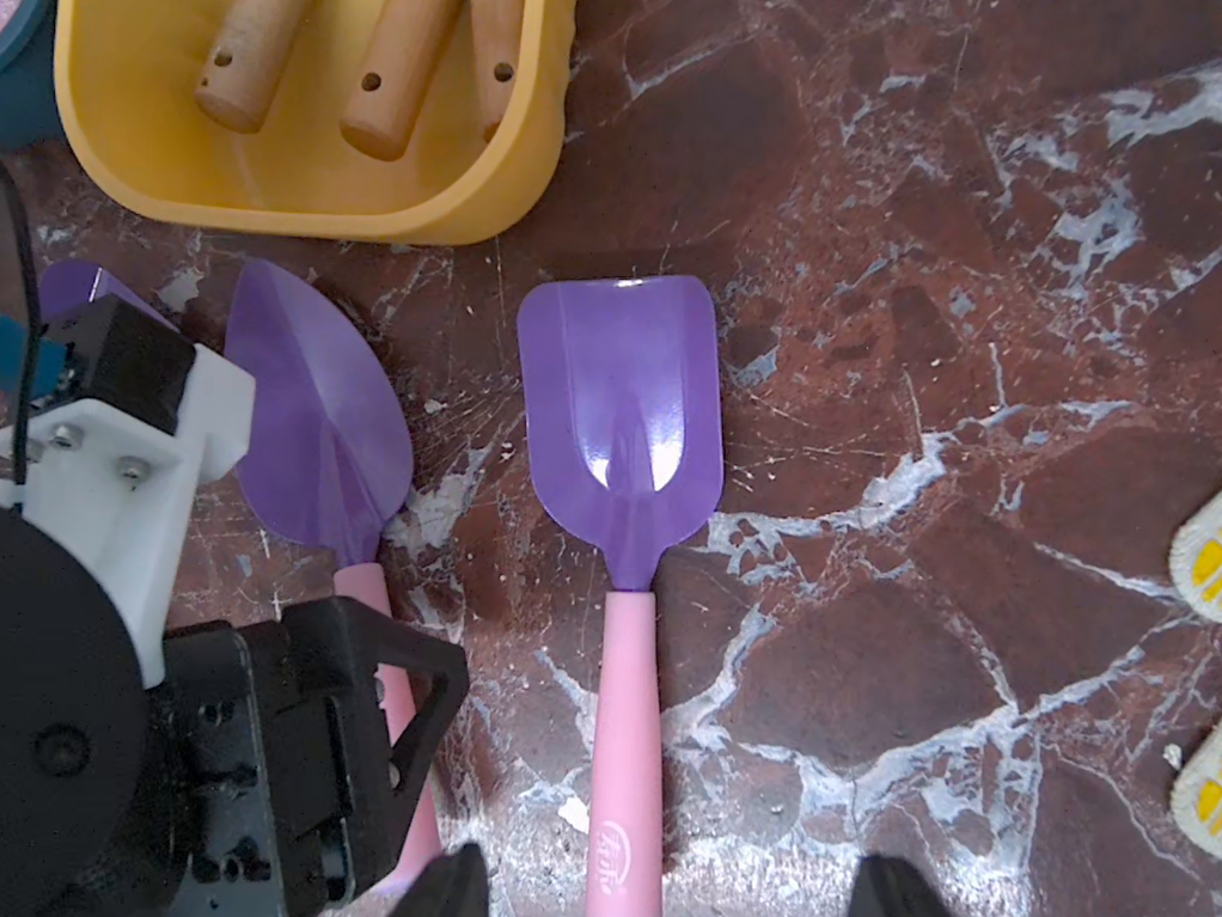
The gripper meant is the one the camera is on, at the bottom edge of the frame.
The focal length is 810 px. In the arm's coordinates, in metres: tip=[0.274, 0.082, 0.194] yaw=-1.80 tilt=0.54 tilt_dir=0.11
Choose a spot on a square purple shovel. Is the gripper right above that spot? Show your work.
Square purple shovel: at (616, 403)
Where the gripper would land: (774, 607)
Gap right in the picture ≈ -0.053 m
Gap up in the picture ≈ 0.066 m
Picture right, in the arm's axes = (cos(yaw), sin(yaw)) = (cos(-1.80), sin(-1.80)) = (-0.227, -0.974)
Picture up, in the arm's axes = (-sin(yaw), cos(yaw)) = (0.974, -0.227)
Move = gap right * picture right + gap up * picture up = -0.053 * (-0.227, -0.974) + 0.066 * (0.974, -0.227) = (0.076, 0.037) m
New position = tip + move = (0.274, 0.082) + (0.076, 0.037) = (0.350, 0.119) m
Length of the move = sqrt(0.076^2 + 0.037^2) = 0.085 m
Lined up (within 0.02 m)? 0.085 >= 0.02, so no
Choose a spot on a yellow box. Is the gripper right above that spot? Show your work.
Yellow box: at (138, 19)
Where the gripper would land: (774, 607)
Gap right in the picture ≈ -0.218 m
Gap up in the picture ≈ 0.189 m
Picture right, in the arm's axes = (cos(yaw), sin(yaw)) = (cos(-1.80), sin(-1.80)) = (-0.227, -0.974)
Picture up, in the arm's axes = (-sin(yaw), cos(yaw)) = (0.974, -0.227)
Move = gap right * picture right + gap up * picture up = -0.218 * (-0.227, -0.974) + 0.189 * (0.974, -0.227) = (0.234, 0.169) m
New position = tip + move = (0.274, 0.082) + (0.234, 0.169) = (0.508, 0.251) m
Length of the move = sqrt(0.234^2 + 0.169^2) = 0.289 m
Lined up (within 0.02 m)? 0.289 >= 0.02, so no
